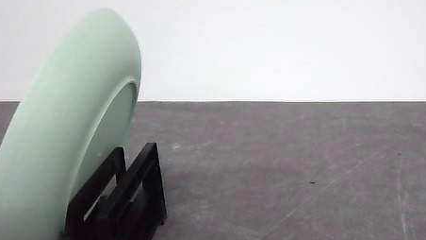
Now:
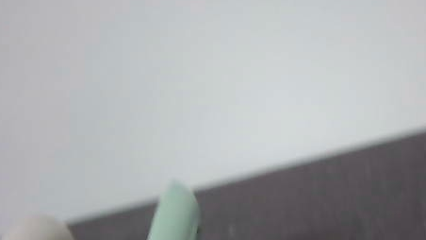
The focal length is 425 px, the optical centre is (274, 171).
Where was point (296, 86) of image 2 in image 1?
[288, 10]
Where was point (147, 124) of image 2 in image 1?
[104, 4]
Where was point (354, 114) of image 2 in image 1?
[342, 62]
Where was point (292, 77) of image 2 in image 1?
out of view
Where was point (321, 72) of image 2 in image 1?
[320, 1]
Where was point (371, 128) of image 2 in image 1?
[356, 84]
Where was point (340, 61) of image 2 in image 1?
out of view
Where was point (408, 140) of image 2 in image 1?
[391, 106]
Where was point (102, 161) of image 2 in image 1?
[39, 35]
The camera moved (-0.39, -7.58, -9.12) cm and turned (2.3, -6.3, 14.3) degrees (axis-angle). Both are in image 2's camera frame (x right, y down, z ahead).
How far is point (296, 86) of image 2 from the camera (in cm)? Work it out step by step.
Match in image 1: (288, 10)
Lens distortion: small
Without the rotation = (288, 10) rotated by (-2.3, 6.3, -14.3) degrees = (296, 24)
Parallax in y = 24 - 86 = -62 px
Pixels from centre = 24 - 171 = -147 px
Depth = (focal length · move down - pixels from centre · move ahead) / parallax = (425 · (-7.58) - (-147) · (-9.12)) / (-62) = (-3221.5 - 1340.64) / (-62) = -4562.14 / (-62) = 73.6 cm
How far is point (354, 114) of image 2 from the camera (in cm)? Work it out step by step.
Match in image 1: (342, 62)
Lens distortion: small
Without the rotation = (342, 62) rotated by (-2.3, 6.3, -14.3) degrees = (362, 59)
Parallax in y = 59 - 114 = -55 px
Pixels from centre = 59 - 171 = -112 px
Depth = (focal length · move down - pixels from centre · move ahead) / parallax = (425 · (-7.58) - (-112) · (-9.12)) / (-55) = (-3221.5 - 1021.44) / (-55) = -4242.94 / (-55) = 77.1 cm
